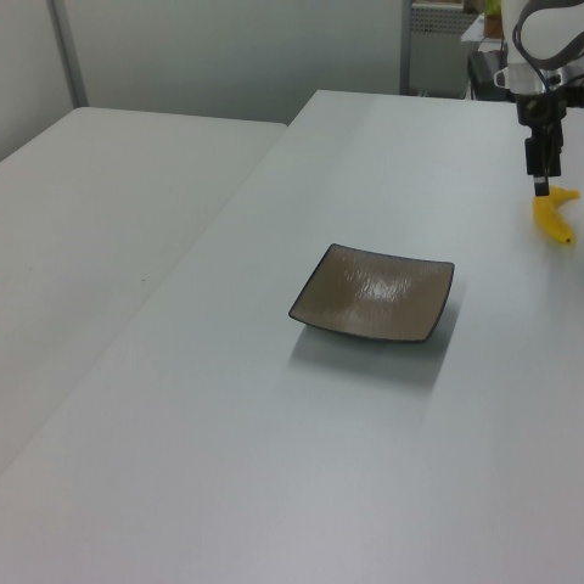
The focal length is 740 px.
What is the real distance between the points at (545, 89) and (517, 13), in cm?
12.3
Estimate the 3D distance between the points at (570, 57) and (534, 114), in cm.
16.8
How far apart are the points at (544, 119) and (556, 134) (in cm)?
5.8
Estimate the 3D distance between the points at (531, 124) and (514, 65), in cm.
9.9
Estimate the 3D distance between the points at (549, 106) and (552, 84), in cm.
3.5
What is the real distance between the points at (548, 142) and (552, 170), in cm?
10.0
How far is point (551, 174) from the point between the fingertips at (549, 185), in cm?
4.4
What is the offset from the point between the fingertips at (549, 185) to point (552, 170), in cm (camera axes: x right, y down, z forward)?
1.7, -3.0, 2.9
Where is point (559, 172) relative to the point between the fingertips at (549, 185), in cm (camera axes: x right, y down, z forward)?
2.6, -2.7, 2.5
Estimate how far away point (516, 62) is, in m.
1.161
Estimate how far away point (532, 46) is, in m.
1.034
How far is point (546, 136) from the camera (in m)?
1.203
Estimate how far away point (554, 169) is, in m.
1.293
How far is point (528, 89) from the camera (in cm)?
116.6
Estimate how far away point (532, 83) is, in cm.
115.8
